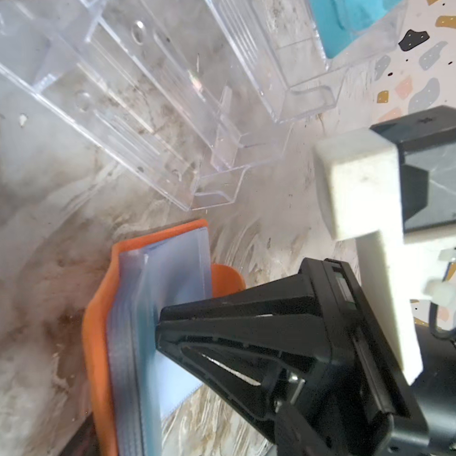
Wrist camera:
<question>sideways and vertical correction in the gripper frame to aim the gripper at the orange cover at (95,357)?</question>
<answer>1.1 inches left; 0.8 inches up</answer>
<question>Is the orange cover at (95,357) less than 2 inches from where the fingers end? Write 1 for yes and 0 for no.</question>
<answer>1</answer>
